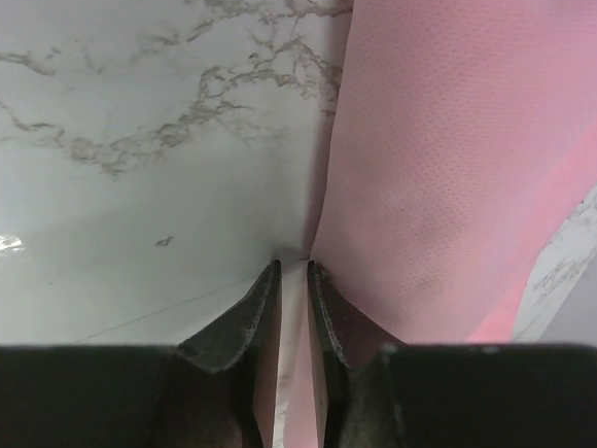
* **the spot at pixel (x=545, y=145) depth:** 107 mm.
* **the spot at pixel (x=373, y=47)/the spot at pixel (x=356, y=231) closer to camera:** The spot at pixel (x=373, y=47).
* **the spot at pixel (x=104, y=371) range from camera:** 33 mm.
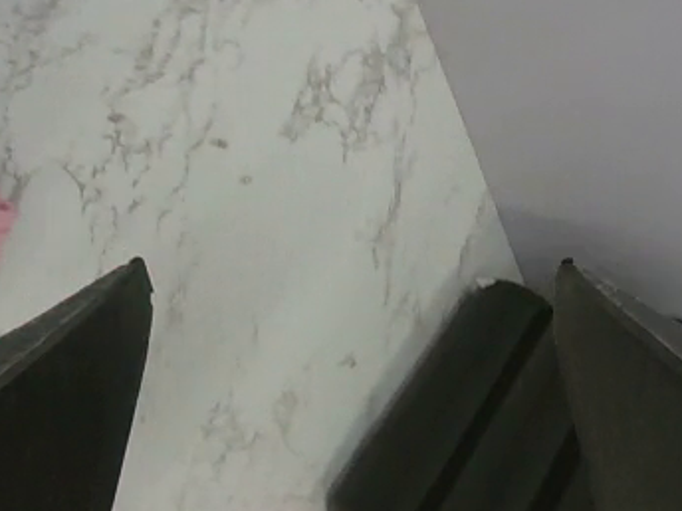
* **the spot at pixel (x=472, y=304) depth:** 541 mm.
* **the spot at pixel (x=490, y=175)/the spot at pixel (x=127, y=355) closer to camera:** The spot at pixel (x=127, y=355).
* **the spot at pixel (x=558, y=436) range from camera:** 442 mm.
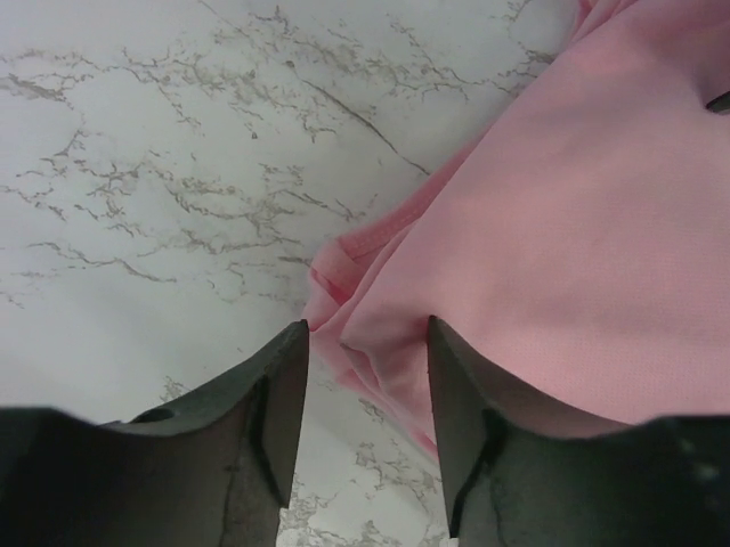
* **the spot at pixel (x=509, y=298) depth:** 158 mm.
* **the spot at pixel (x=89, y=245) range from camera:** 206 mm.
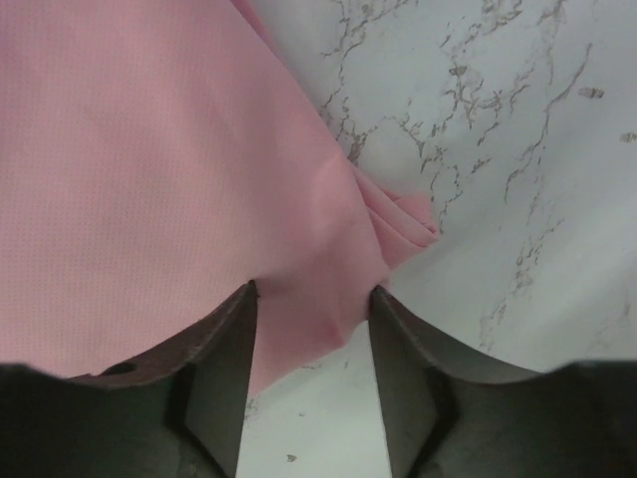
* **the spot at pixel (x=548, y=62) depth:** 158 mm.
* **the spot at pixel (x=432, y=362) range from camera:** 76 mm.
